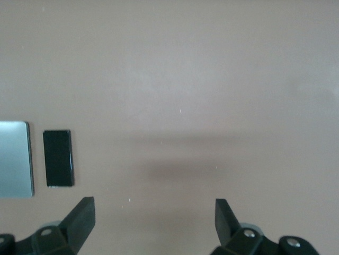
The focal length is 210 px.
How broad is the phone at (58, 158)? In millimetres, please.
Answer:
I'd say 78 millimetres.
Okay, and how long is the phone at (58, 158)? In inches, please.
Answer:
Best guess, 6.2 inches.
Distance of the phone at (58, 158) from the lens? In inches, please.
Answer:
Approximately 21.7 inches.
